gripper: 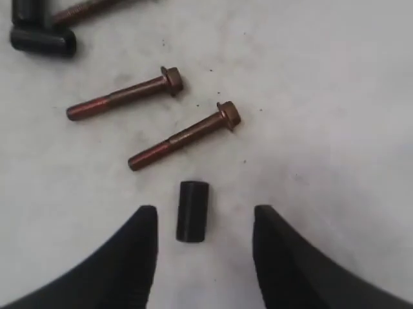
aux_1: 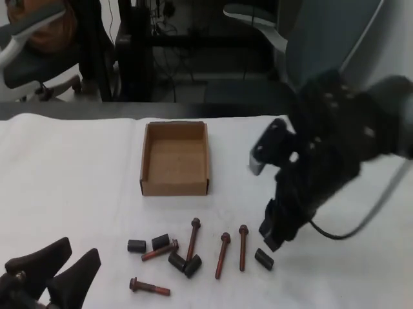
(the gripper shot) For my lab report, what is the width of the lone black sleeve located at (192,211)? ~0.7 inches.
